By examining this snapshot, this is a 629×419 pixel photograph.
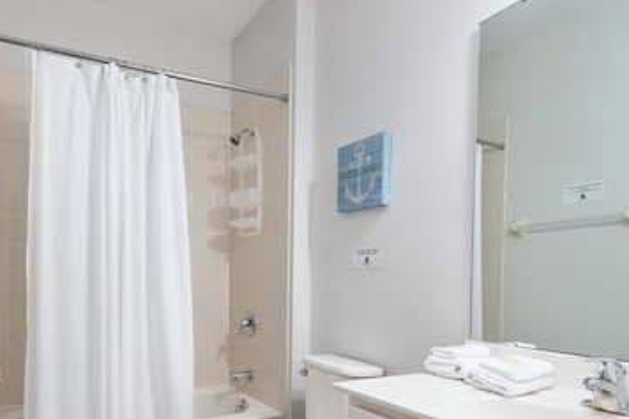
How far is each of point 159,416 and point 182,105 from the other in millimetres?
1838

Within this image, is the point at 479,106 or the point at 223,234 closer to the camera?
the point at 479,106

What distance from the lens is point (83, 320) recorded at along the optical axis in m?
1.59

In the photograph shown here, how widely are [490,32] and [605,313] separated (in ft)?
2.85

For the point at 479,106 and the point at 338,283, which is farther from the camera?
the point at 338,283

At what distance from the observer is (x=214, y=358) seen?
2.54 m

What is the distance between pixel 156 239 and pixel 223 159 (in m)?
1.04

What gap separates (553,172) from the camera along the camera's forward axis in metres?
1.30

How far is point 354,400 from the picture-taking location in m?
1.11

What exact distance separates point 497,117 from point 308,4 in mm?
1204

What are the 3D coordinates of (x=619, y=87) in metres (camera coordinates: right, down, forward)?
(0.70, -0.27, 1.21)

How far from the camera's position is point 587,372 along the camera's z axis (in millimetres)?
1136

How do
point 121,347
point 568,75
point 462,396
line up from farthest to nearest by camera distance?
point 121,347, point 568,75, point 462,396

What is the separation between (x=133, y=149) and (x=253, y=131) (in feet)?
2.58

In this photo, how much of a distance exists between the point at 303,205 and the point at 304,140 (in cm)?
32

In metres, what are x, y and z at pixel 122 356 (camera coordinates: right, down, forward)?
(-0.82, 0.63, 1.62)

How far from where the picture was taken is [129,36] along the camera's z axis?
247 centimetres

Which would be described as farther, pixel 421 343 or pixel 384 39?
pixel 384 39

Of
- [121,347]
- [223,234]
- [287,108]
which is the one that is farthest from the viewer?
[223,234]

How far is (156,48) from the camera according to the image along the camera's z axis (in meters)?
2.55

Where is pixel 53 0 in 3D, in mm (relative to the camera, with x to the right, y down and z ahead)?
(-1416, -1114, 2235)

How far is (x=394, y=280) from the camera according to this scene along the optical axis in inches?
65.4

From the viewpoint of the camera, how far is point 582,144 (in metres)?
1.26
